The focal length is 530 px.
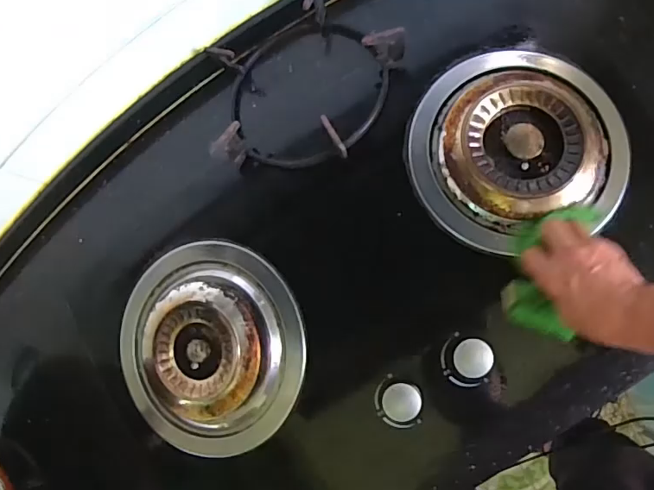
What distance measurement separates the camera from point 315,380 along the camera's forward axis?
148.1 centimetres

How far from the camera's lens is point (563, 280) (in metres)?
0.41

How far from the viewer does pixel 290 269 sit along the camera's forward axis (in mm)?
1348

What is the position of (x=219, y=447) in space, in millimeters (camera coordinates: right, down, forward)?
(-126, 210, 539)

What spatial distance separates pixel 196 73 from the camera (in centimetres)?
61.0

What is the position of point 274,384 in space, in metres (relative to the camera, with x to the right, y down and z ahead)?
(-0.058, 0.142, 0.540)

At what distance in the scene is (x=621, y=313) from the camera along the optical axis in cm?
37.5

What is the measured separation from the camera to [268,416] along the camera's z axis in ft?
1.76

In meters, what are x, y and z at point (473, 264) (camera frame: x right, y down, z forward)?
(0.308, 0.039, 1.087)

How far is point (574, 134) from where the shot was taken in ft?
1.59

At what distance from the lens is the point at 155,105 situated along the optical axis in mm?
610

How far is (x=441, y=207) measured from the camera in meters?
0.53
